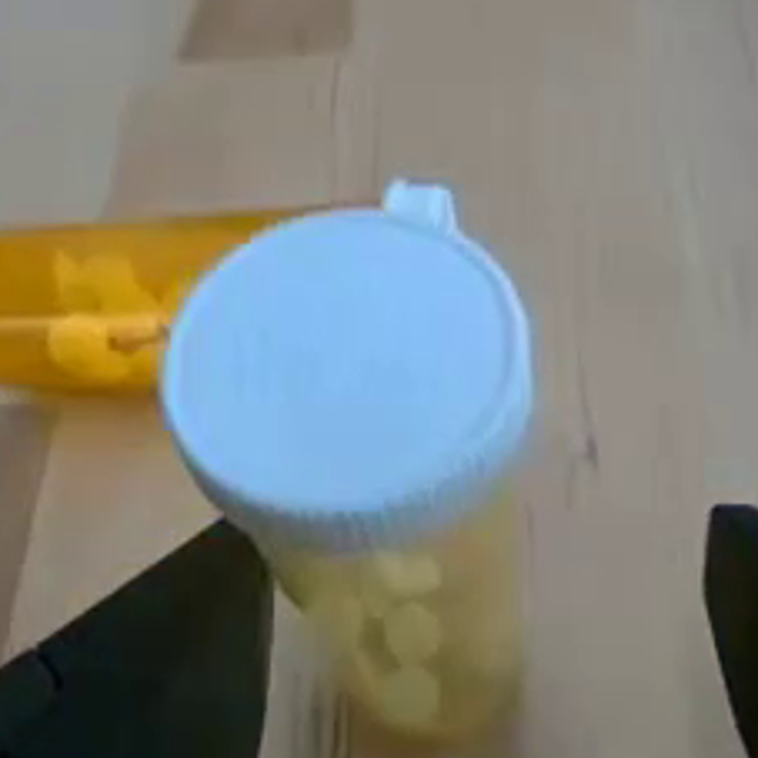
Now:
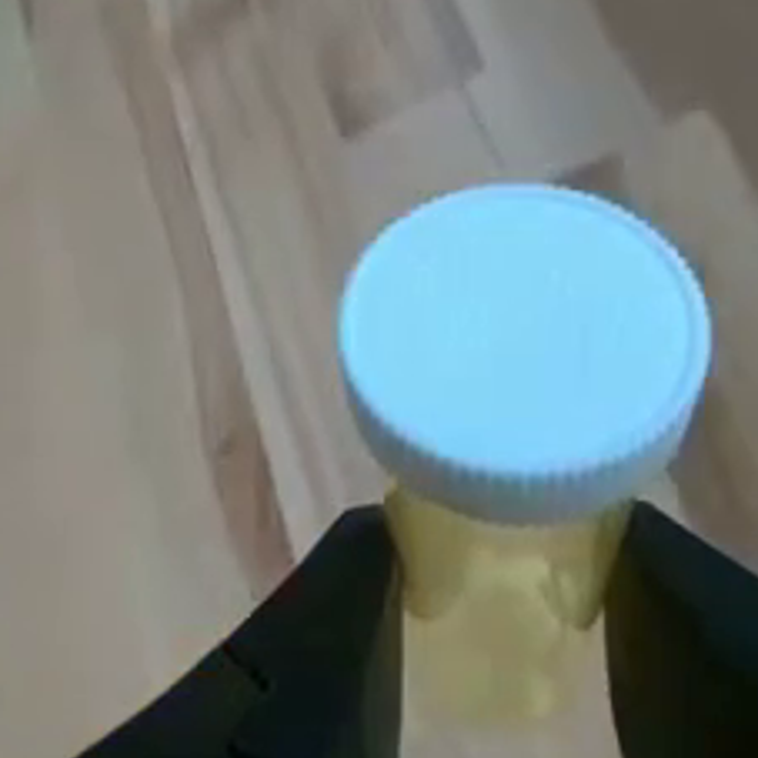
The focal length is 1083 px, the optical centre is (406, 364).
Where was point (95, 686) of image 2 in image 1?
out of view
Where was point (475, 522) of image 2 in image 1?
moved
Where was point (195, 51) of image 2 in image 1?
out of view
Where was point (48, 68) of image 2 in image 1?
out of view
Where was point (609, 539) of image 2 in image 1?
on the gripper
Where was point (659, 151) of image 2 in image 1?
out of view
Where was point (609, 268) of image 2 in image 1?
moved
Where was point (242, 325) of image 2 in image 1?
out of view
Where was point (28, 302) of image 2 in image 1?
out of view
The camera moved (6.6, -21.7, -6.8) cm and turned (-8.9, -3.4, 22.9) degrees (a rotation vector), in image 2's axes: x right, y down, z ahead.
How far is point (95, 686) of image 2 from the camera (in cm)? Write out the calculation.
Same point in image 1: out of view, so can't triangulate
Depth ≈ 26.2 cm
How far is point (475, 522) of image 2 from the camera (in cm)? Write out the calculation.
Same point in image 1: it moved, so can't triangulate
Depth ≈ 8.1 cm
